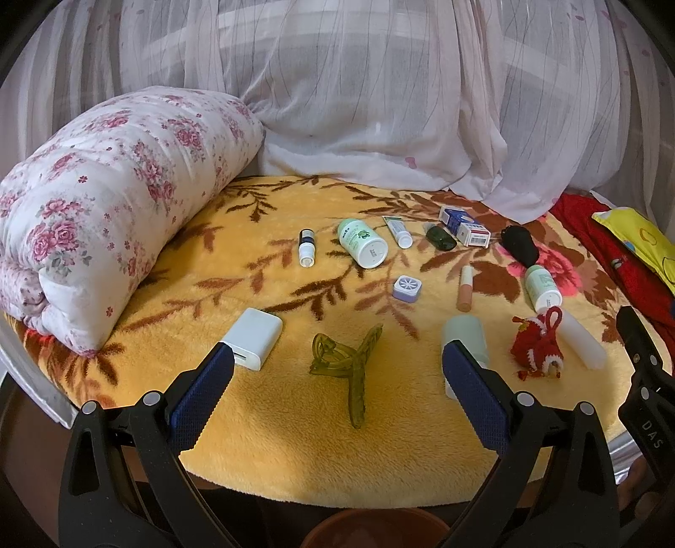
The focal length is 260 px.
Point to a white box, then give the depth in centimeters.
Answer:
(253, 337), 20.5 centimeters

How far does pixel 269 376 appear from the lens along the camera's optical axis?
194 millimetres

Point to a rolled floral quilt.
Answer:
[106, 202]

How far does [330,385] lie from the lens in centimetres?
19.2

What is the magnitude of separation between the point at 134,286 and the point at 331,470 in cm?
28.0

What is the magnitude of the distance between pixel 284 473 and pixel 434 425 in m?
0.11

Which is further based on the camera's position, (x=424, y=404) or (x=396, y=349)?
(x=396, y=349)

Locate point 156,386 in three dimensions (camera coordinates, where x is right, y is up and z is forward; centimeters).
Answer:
(-15.4, -9.5, 16.3)

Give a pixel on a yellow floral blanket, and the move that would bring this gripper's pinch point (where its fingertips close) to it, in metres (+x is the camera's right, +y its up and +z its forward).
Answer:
(274,430), offset (-0.047, -0.078, 0.027)

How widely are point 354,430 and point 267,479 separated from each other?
76mm

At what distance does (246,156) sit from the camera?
1.815 feet

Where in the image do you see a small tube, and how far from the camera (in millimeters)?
(399,232), 393 millimeters

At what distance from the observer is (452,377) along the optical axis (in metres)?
0.10

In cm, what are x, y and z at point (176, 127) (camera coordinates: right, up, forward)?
(-25.3, 22.6, 29.4)

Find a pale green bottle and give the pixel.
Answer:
(466, 337)

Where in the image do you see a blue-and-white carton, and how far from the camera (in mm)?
(464, 226), 403 mm

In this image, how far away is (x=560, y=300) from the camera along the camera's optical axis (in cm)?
26.2

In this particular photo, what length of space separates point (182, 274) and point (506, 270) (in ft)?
1.64

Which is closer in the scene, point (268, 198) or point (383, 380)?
point (383, 380)

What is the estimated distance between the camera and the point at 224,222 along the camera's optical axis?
16.24 inches

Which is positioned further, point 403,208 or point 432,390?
point 403,208

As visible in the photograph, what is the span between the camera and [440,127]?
49.1 cm

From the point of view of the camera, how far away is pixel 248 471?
138 mm
